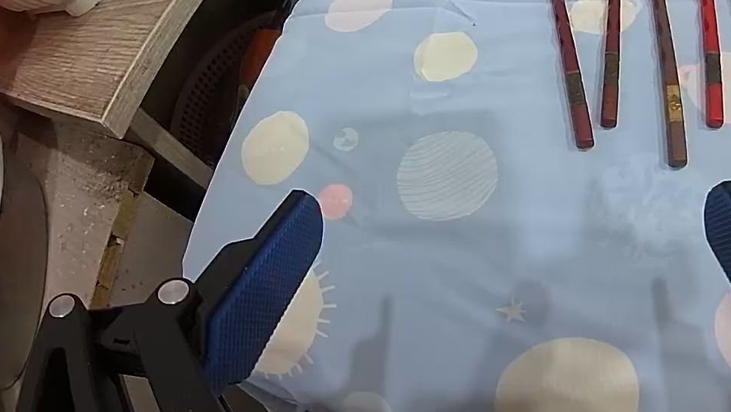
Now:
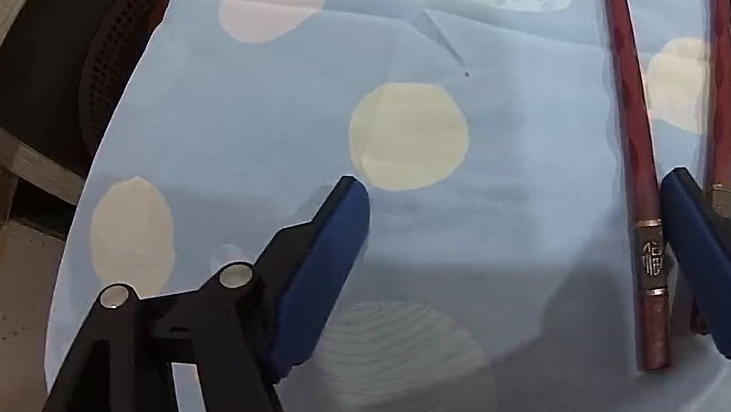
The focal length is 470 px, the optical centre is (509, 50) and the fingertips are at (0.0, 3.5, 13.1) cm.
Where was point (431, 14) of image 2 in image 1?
[454, 1]
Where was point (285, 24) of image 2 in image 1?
[369, 19]
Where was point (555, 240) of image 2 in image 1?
[526, 90]
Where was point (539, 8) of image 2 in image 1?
out of view
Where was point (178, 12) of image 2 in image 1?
[296, 25]
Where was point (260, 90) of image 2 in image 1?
[359, 52]
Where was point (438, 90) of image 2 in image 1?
[460, 33]
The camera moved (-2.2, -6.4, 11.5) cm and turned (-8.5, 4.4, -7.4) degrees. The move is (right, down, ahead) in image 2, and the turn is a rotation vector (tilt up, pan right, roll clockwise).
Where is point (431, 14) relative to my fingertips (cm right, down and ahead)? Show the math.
In image 1: (454, 1)
Lens distortion: small
Without the rotation = (454, 1) rotated by (8.5, -4.4, 7.4) degrees = (427, -81)
Parallax in y = -81 - 14 = -95 px
Pixels from centre = -81 - 50 = -131 px
Depth = (focal length * move down - pixels from centre * move ahead) / parallax = (470 * (-6.4) - (-131) * 11.5) / (-95) = (-3008 - (-1506.5)) / (-95) = -1501.5 / (-95) = 15.8 cm
Right of the camera = (x - centre x) * depth / focal length = (431 - 509) * 15.8 / 470 = -2.6 cm
Down from the camera = (y - centre y) * depth / focal length = (14 - 50) * 15.8 / 470 = -1.2 cm
Offset = (right, down, depth) - fingertips = (-2.6, -1.2, 15.8) - (0.0, 3.5, 13.1) = (-2.6, -4.7, 2.7) cm
Would the fingertips close on that exact spot? no
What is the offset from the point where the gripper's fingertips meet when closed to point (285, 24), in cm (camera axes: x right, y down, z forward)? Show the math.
In image 1: (369, 19)
Lens distortion: large, but it has little effect on this depth
Without the rotation = (369, 19) rotated by (8.5, -4.4, 7.4) degrees = (335, -75)
Parallax in y = -75 - 24 = -99 px
Pixels from centre = -75 - 50 = -125 px
Depth = (focal length * move down - pixels from centre * move ahead) / parallax = (470 * (-6.4) - (-125) * 11.5) / (-99) = (-3008 - (-1437.5)) / (-99) = -1570.5 / (-99) = 15.9 cm
Right of the camera: about -8.3 cm
Down from the camera: about -1.0 cm
Offset = (right, down, depth) - fingertips = (-8.3, -1.0, 15.9) - (0.0, 3.5, 13.1) = (-8.3, -4.5, 2.8) cm
Would the fingertips close on that exact spot? no
